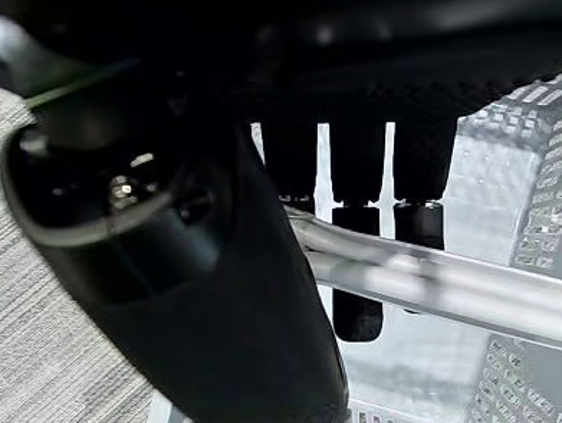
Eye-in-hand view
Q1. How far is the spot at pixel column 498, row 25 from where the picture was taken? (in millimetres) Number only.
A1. 50

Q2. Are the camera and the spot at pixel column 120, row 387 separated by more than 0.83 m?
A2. no

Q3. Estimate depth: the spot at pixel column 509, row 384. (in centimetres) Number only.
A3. 32.3

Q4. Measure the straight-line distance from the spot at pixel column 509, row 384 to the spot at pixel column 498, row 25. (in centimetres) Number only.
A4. 35.5

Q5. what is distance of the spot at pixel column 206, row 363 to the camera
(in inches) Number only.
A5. 2.5

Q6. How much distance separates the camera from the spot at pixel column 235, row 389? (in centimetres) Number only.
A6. 6.8

